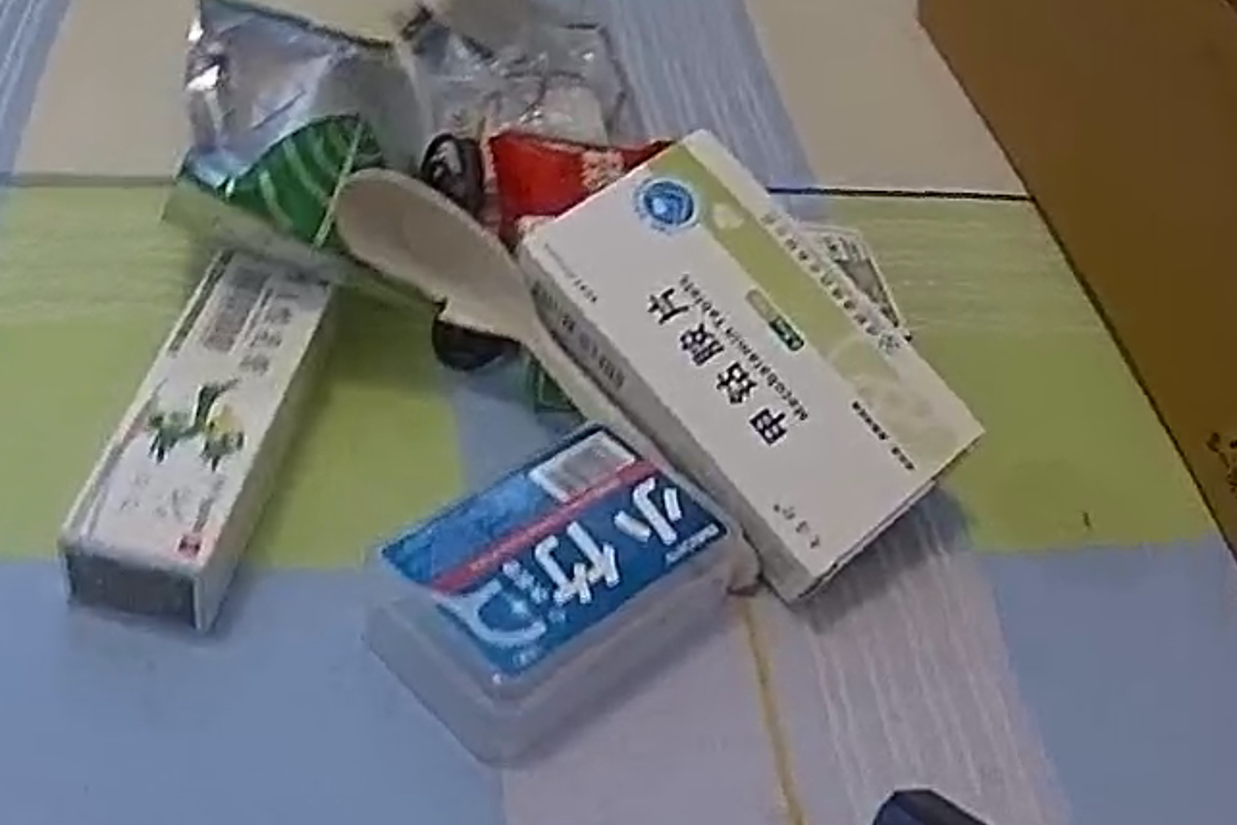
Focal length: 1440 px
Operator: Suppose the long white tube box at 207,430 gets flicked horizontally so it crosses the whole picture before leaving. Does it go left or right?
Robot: Right.
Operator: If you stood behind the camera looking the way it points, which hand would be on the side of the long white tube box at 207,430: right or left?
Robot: Left.
